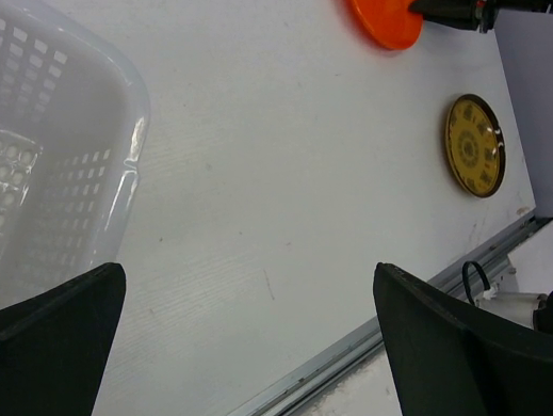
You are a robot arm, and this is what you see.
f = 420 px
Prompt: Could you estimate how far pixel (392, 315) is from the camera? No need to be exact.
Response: 130mm

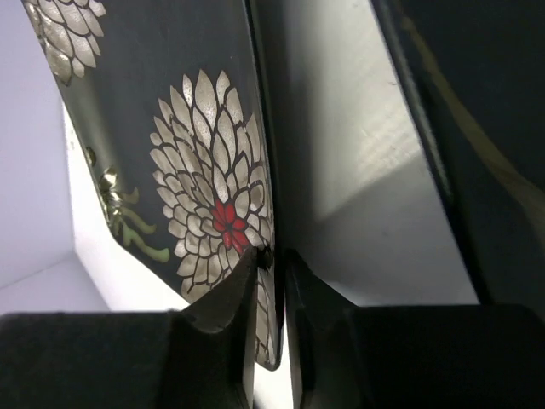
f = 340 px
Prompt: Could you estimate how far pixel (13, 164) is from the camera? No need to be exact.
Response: 356mm

